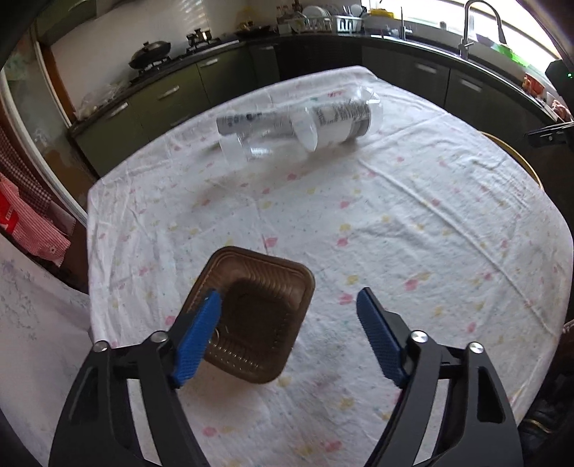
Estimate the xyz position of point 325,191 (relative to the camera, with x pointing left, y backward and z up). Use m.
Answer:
(-0.037, -0.190, 0.040)

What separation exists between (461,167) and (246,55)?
1.547m

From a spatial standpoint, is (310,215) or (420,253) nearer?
(420,253)

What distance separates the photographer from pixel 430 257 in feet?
0.459

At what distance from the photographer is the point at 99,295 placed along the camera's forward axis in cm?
15.8

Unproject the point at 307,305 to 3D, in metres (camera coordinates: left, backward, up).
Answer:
(-0.012, -0.111, -0.036)

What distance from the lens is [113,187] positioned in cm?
24.3

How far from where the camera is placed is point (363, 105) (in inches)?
7.23

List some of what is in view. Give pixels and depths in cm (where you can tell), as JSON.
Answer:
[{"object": "red checked cloth", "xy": [25, 219]}, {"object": "brown plastic tray", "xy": [258, 313], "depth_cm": 13.6}]

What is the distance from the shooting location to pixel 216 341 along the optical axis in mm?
123

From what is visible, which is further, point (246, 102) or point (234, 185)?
point (246, 102)

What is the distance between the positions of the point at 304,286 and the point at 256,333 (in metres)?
0.045

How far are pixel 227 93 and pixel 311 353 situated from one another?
1.572m

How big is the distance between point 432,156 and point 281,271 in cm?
22.3

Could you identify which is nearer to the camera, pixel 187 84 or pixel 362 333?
pixel 362 333

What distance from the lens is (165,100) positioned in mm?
1004

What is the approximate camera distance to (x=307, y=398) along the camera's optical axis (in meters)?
0.102

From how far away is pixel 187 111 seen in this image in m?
1.144
